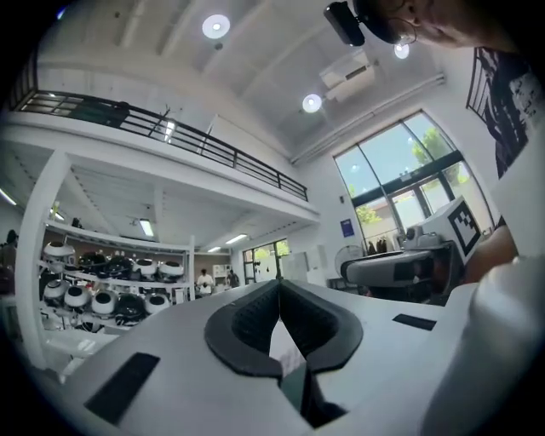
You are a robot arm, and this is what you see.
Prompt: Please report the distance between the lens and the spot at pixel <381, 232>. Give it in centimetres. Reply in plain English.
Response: In this image, the depth of the spot at pixel <381, 232> is roughly 299.7 centimetres.

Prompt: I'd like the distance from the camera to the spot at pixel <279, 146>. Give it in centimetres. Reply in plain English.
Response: The camera is separated from the spot at pixel <279, 146> by 445.5 centimetres.

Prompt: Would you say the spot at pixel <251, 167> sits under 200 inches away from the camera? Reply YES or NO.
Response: YES

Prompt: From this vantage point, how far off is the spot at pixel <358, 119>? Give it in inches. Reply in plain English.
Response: Looking through the camera, the spot at pixel <358, 119> is about 125.7 inches away.

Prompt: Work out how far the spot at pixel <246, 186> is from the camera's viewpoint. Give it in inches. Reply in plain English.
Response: The estimated depth of the spot at pixel <246, 186> from the camera is 92.3 inches.

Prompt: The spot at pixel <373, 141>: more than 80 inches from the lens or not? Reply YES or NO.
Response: YES

